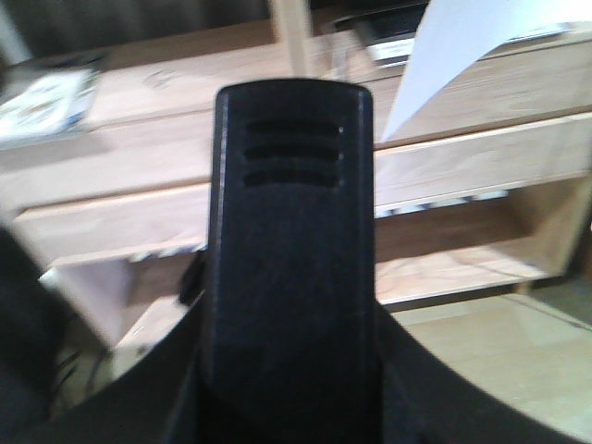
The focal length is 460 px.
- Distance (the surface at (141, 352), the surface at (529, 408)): 95.3 centimeters
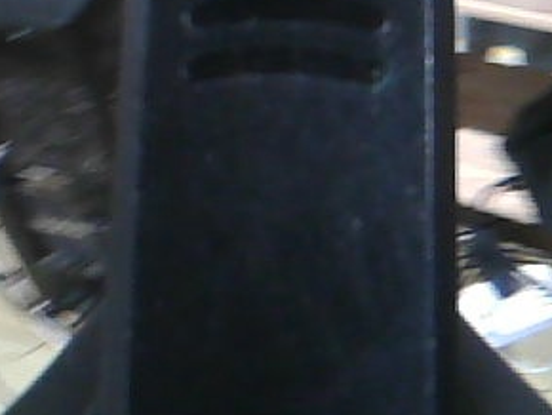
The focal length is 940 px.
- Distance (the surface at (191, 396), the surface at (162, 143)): 2.4 centimeters
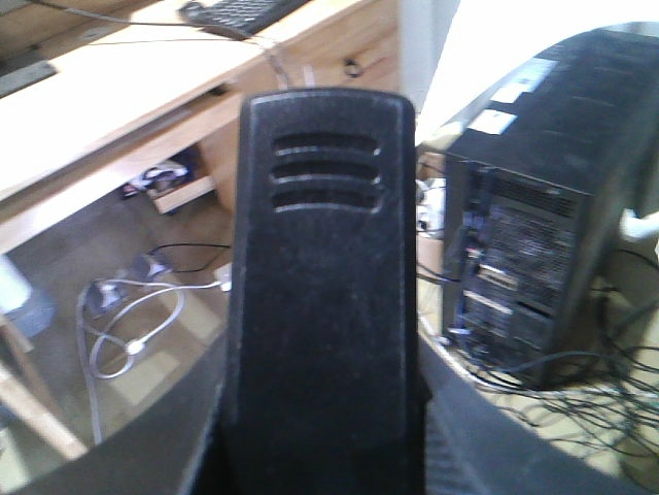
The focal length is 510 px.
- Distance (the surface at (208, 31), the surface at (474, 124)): 57.5 centimeters
